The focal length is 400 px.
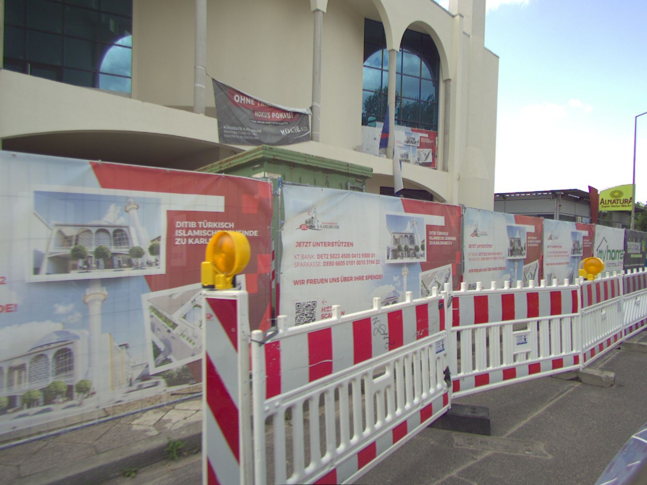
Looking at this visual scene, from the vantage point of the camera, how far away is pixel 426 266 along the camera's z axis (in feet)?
18.0

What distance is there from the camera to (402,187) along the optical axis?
19002 mm

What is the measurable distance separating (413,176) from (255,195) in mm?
14618

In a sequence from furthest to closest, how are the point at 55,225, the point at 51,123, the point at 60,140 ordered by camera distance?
the point at 60,140, the point at 51,123, the point at 55,225

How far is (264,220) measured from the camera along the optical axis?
12.3ft

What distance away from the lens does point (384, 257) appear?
486cm

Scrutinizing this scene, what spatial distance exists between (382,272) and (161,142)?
1025cm

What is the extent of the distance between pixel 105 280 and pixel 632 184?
32.5m

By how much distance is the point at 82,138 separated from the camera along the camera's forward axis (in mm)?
12311

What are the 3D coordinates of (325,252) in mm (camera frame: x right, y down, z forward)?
(21, 101, 4264)

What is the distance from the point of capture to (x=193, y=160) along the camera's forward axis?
1439 cm

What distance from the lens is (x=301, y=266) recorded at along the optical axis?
405cm

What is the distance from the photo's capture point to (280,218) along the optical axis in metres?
3.83

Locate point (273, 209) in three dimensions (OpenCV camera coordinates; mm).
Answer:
(-480, -300, 3844)

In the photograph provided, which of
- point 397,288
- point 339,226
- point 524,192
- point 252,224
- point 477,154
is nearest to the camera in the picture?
point 252,224

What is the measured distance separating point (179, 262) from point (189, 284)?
0.19m

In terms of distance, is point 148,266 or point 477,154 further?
point 477,154

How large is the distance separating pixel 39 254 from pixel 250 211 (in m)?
1.61

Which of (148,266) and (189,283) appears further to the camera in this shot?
(189,283)

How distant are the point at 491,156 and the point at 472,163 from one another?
2.88m

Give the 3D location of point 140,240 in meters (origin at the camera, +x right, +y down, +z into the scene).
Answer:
(-1.39, -0.02, 3.06)

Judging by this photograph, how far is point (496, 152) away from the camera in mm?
23367

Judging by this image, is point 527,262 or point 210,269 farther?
point 527,262
